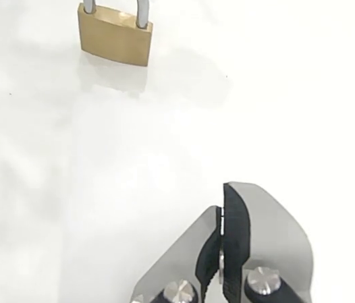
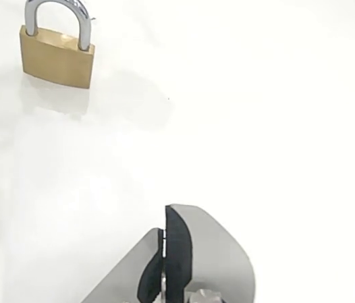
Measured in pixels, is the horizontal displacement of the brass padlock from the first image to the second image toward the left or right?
left
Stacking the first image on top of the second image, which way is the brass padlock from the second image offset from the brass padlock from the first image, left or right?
left
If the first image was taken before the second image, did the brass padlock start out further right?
yes
